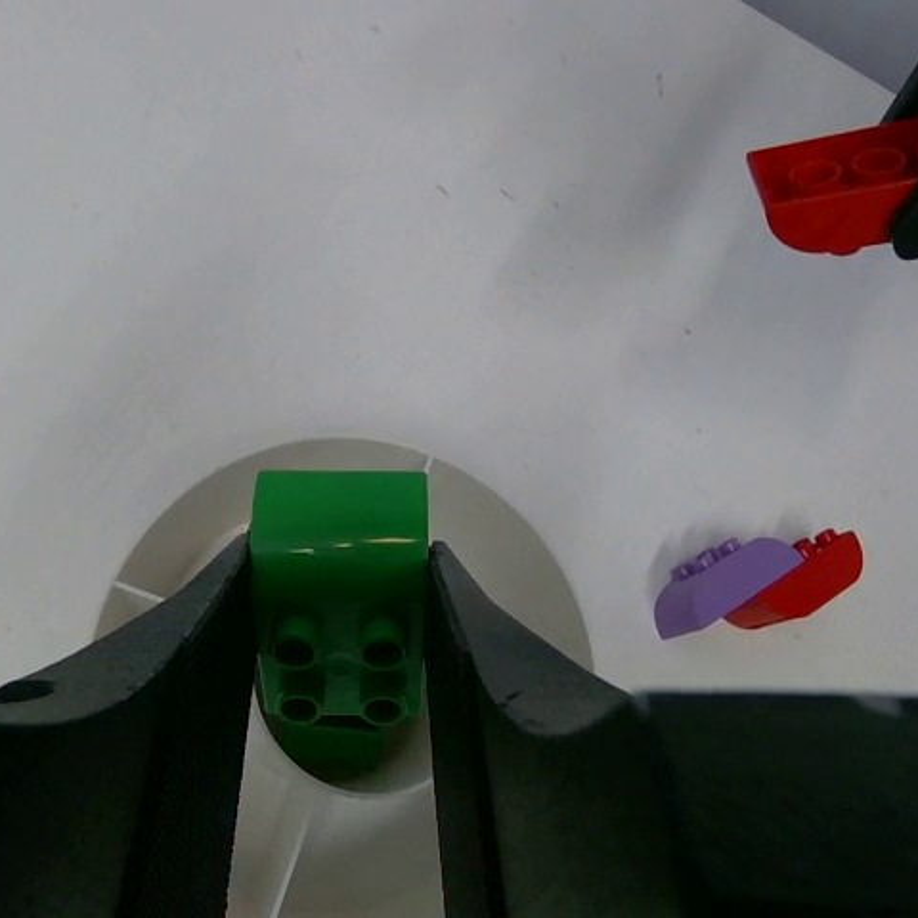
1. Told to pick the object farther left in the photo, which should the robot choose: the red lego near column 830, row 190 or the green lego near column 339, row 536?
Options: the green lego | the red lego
the green lego
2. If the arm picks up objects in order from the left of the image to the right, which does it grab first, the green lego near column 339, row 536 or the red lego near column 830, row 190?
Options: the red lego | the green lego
the green lego
